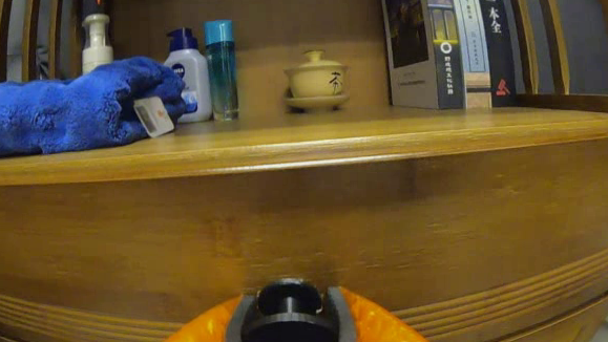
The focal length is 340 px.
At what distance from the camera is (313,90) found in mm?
418

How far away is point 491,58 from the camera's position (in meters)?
0.318

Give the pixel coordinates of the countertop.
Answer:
[346, 136]

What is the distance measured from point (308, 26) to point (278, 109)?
15.4cm

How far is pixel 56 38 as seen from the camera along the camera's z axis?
12.32 inches

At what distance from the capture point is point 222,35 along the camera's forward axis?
1.278 feet

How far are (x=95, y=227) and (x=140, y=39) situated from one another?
1.483ft

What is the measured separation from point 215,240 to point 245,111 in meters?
0.389

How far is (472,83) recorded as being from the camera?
1.067 feet

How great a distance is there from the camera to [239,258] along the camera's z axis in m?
0.145

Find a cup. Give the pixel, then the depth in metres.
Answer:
(316, 80), 0.412 metres

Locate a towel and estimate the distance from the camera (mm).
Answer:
(68, 110), 175 mm

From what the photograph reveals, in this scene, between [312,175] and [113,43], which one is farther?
[113,43]

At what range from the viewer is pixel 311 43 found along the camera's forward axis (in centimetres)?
48.4

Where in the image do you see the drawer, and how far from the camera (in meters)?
[282, 241], 0.145 meters

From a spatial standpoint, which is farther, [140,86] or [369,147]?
[140,86]

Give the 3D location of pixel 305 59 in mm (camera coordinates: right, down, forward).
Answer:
(3, -191, 490)

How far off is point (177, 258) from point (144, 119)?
145 mm

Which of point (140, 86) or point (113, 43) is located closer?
point (140, 86)

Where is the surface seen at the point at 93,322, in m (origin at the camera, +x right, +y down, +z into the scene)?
(-0.117, 0.100, 0.149)

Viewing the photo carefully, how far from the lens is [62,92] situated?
0.573 ft
